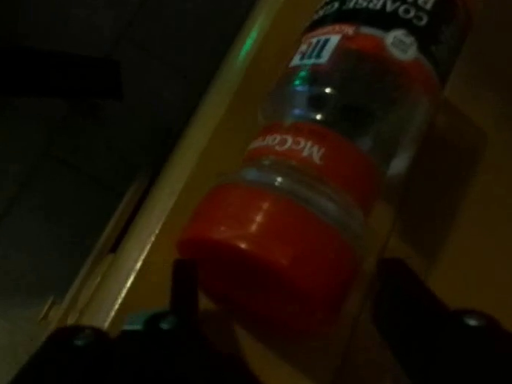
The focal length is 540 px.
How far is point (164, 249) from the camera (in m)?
0.183
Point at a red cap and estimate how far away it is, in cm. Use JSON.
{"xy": [273, 256], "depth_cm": 13.6}
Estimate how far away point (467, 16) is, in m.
0.175
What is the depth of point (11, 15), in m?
1.078
